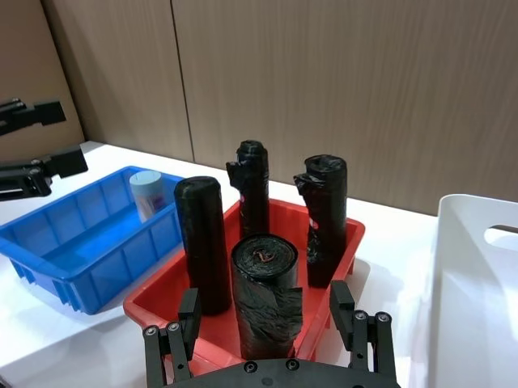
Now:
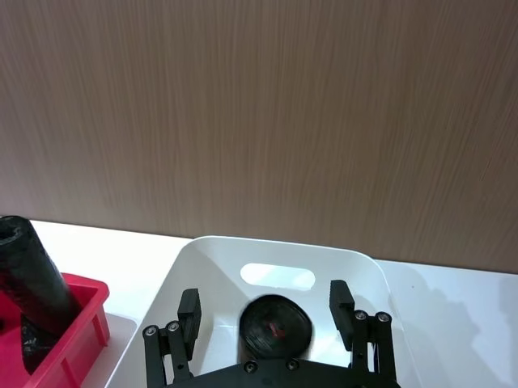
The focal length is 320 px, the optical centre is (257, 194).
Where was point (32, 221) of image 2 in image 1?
hidden
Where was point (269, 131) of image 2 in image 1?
[515, 109]
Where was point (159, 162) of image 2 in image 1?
[386, 135]
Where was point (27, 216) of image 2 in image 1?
hidden
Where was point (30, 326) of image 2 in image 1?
[317, 241]
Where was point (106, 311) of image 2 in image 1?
hidden
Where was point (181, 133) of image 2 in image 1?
[416, 110]
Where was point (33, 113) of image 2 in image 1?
[286, 90]
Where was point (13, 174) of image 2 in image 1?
[254, 139]
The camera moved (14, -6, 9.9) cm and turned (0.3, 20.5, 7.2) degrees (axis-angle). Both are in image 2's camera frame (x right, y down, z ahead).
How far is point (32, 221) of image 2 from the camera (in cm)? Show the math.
Same point in image 1: hidden, so can't triangulate
Estimated depth ≈ 52.6 cm
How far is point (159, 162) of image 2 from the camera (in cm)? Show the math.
Same point in image 1: (386, 135)
Lens distortion: small
Without the rotation = (386, 135) rotated by (-0.3, -20.5, -7.2) degrees = (258, 133)
Shift in x = 258 − 159 = 99 px
Pixels from centre = 258 − 257 = 1 px
Depth = (focal length × move right − pixels from centre × move ahead) / shift = (320 × 14 − 1 × 9.9) / 99 = (4480 − 9.9) / 99 = 4470.1 / 99 = 45.2 cm
